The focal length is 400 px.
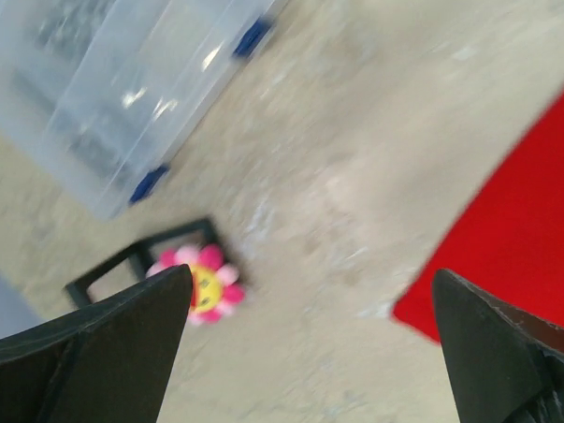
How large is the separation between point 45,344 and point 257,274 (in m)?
0.232

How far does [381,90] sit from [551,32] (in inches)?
3.83

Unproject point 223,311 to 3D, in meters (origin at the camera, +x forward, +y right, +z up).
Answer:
(0.308, -0.043, -0.074)

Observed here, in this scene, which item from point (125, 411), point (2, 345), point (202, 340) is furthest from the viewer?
point (202, 340)

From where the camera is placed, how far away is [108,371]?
9.9 centimetres

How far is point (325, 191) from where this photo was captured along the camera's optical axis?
0.895 ft

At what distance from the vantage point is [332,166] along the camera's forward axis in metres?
0.265

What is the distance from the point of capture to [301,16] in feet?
0.788

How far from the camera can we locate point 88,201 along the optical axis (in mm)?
276

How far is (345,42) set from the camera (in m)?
0.237

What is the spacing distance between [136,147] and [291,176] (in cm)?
9.9

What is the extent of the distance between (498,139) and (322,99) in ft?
0.364

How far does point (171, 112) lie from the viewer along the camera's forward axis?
0.252 meters

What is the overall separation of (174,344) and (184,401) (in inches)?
11.14

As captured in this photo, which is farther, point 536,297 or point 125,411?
point 536,297

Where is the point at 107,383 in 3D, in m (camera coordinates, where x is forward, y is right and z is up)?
(0.098, -0.040, -0.039)

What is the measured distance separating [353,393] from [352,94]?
0.235 meters

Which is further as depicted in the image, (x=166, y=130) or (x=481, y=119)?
(x=166, y=130)

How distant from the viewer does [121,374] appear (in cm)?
10.4

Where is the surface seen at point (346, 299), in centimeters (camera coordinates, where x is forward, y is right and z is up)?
(29.6, 4.8, -6.5)

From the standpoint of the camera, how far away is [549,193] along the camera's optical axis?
22.7 centimetres

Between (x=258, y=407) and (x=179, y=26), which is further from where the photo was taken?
(x=258, y=407)

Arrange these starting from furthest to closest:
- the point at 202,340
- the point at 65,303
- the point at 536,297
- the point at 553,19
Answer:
the point at 65,303 → the point at 202,340 → the point at 536,297 → the point at 553,19
